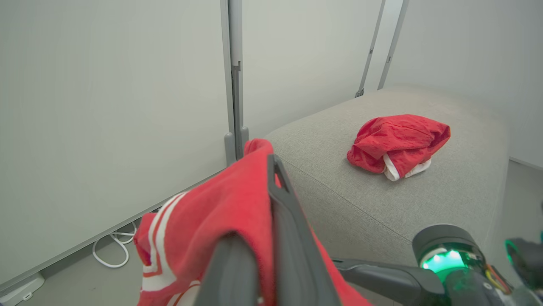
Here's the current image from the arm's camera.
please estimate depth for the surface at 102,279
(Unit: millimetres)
575
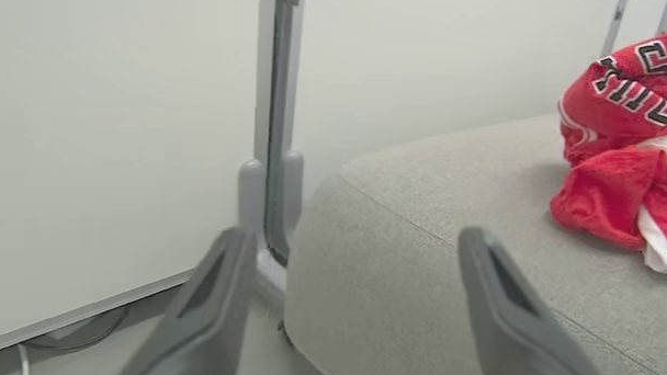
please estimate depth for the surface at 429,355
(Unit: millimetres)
464
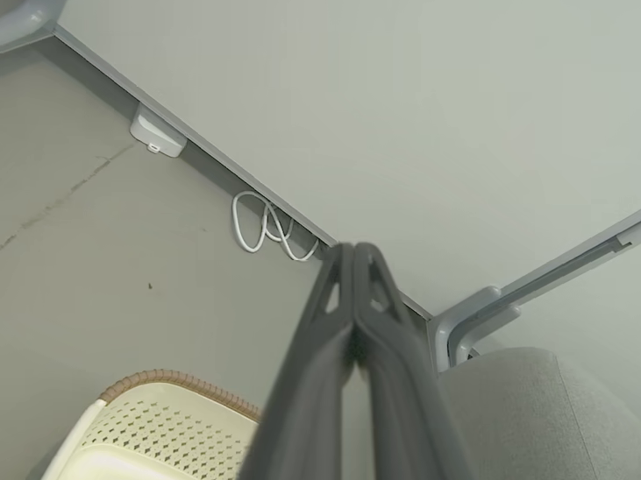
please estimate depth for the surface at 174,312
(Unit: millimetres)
654
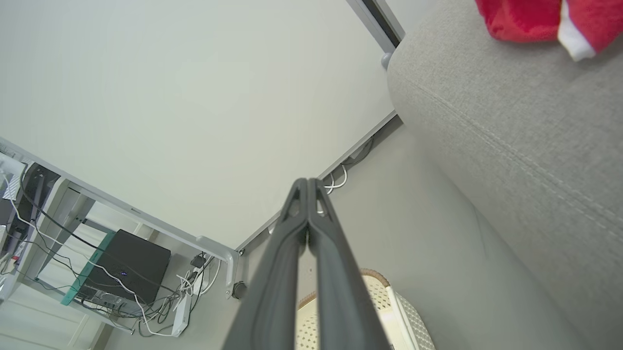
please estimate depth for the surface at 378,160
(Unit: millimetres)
832
